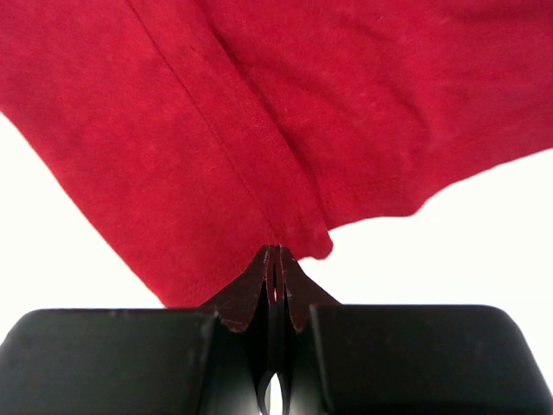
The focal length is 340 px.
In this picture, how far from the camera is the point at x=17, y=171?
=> About 17.0 centimeters.
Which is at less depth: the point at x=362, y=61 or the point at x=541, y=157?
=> The point at x=362, y=61 is in front.
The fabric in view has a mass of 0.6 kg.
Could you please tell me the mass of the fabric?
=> The fabric has a mass of 0.6 kg.
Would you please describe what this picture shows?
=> A piece of fabric, which looks like a garment, lies on a white surface with the tips of a black gripper pointing towards it.
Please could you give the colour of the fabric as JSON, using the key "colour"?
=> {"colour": "red"}
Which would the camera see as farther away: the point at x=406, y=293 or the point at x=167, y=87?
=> The point at x=406, y=293 is the farther one.
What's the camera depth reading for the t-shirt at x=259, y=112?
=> That's 15.9 centimeters.
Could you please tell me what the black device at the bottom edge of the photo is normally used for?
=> It is a gripper, normally used for grasping and moving objects.
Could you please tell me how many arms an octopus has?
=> An octopus has eight arms.
